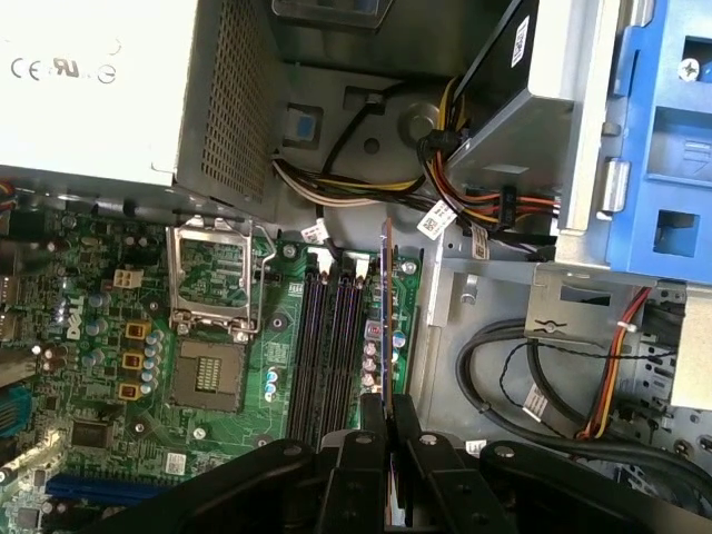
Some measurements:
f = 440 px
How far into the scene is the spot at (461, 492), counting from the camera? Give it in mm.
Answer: 87 mm
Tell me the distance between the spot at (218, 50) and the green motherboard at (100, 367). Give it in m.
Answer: 0.212 m
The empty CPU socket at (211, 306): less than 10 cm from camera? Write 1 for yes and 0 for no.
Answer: 0
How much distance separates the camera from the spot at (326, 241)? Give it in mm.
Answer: 259 mm
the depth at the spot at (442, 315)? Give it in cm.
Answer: 27.0 cm
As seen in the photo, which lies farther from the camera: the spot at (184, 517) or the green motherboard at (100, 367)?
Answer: The green motherboard at (100, 367)
